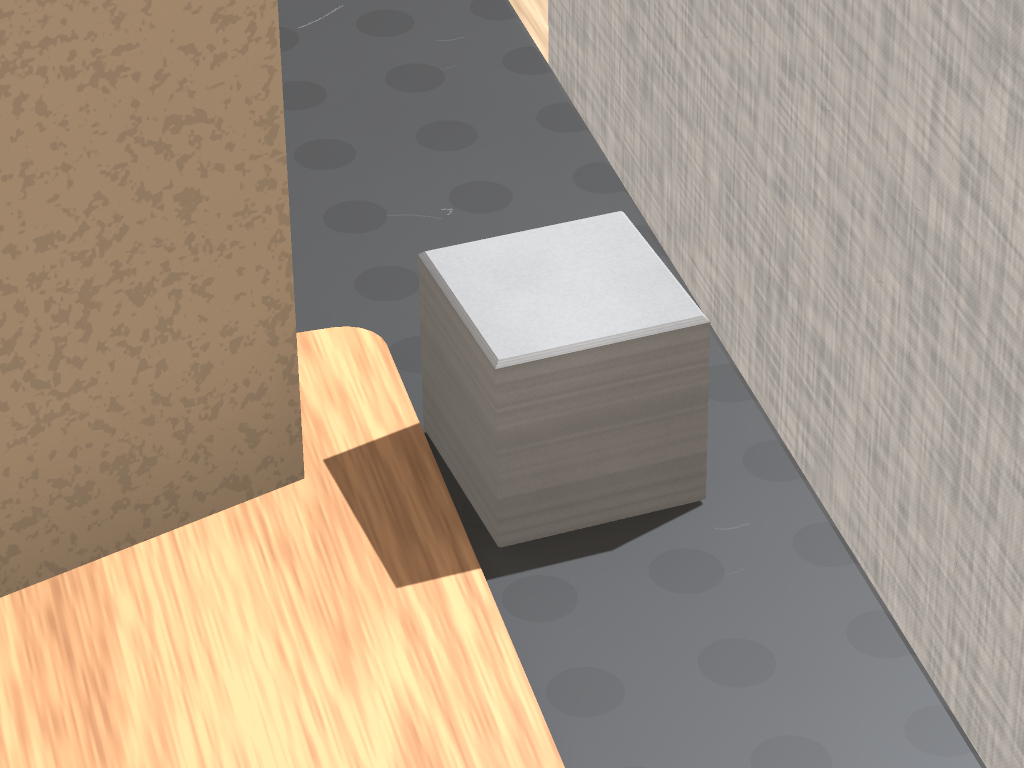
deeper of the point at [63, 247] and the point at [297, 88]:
The point at [297, 88]
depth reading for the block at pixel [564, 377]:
0.65 m
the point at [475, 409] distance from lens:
0.66 m
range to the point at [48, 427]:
0.64 m
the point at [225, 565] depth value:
0.66 m
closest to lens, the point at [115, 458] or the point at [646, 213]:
The point at [115, 458]
